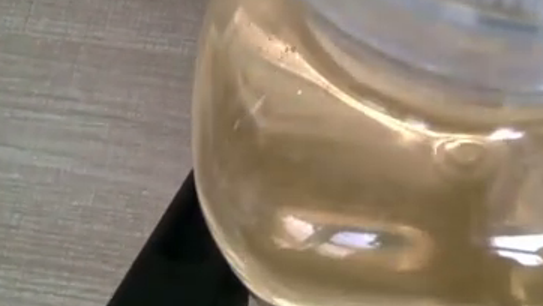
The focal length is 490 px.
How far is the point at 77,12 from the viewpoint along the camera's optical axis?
224mm

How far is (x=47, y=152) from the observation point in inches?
8.22

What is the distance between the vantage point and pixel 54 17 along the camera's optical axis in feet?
0.73

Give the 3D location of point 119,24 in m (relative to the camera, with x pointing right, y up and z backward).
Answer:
(-0.065, 0.056, -0.221)

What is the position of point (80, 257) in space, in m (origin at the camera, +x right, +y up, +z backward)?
(-0.071, -0.039, -0.198)

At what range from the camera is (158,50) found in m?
0.22

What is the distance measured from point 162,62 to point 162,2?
0.095 ft

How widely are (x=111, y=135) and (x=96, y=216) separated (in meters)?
0.03

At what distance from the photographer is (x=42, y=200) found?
20.4 centimetres

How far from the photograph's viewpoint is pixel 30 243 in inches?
7.88

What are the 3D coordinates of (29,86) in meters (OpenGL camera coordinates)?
(-0.098, 0.028, -0.216)

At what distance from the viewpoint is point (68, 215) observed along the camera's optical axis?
0.663 feet

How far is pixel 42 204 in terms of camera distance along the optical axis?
0.20m

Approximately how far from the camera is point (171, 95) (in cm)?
21.2
